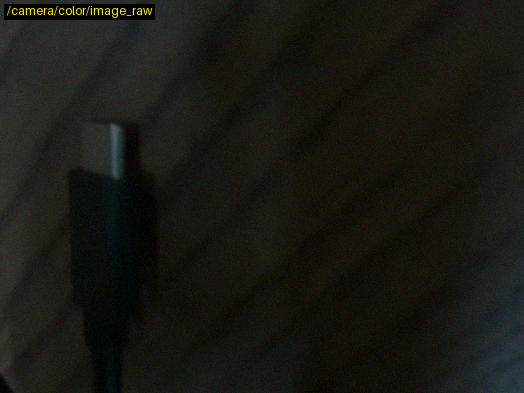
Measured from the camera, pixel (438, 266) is 4 inches away.
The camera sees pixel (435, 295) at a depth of 4 inches.
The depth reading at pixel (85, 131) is 4 inches.
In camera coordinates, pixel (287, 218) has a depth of 4 inches.
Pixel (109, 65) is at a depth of 4 inches.
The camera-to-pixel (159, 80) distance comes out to 4 inches.
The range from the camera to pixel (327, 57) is 3 inches.
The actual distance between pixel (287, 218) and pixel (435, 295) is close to 1 inch.
